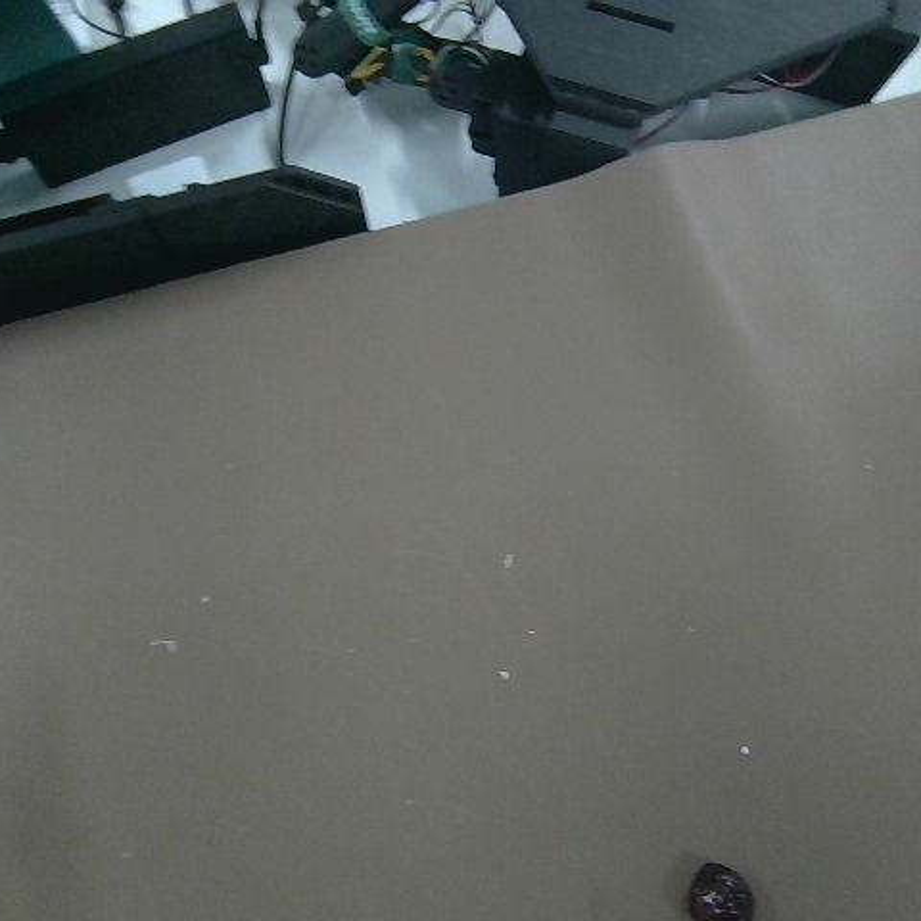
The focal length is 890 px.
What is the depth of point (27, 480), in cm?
45.4
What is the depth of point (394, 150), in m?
0.64
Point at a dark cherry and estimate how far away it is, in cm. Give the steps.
Position in the image: (722, 891)
Opposite edges: (687, 891), (751, 891)
Span in pixels = 751 - 687 = 64 px
Real span ≈ 2.8 cm
Depth = focal length · real span / span in pixels = 890 · 2.8 / 64 = 38.9 cm
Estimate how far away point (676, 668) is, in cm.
43.2
